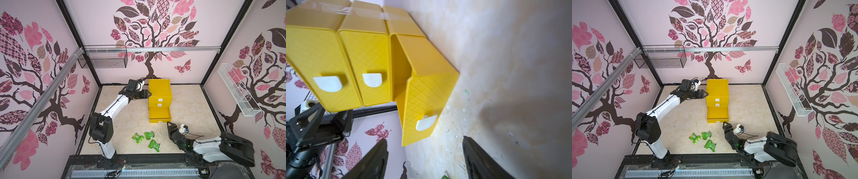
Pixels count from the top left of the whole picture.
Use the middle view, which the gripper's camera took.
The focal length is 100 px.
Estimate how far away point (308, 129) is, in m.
0.224
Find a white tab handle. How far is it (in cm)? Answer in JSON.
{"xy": [426, 124], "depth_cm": 17.4}
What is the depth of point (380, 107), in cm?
89.8
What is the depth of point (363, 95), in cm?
24.8
